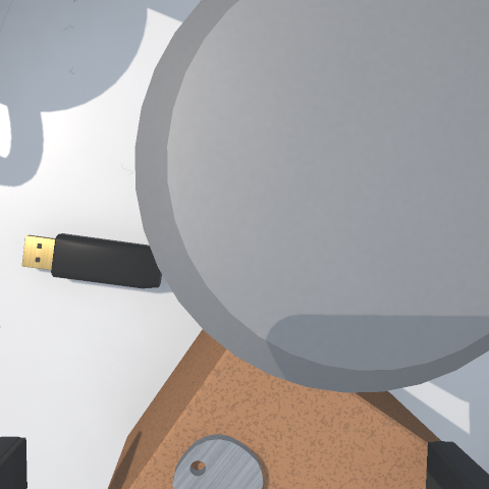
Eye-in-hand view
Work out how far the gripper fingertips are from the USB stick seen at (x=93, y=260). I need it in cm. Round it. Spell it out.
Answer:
nine centimetres
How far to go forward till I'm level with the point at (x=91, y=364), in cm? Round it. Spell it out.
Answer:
seven centimetres
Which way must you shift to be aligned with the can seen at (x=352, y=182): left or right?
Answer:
right
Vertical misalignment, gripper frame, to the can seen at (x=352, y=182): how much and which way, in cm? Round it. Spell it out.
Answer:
up by seven centimetres
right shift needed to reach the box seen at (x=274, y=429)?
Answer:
yes
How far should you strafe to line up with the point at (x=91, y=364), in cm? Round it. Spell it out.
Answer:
left by five centimetres
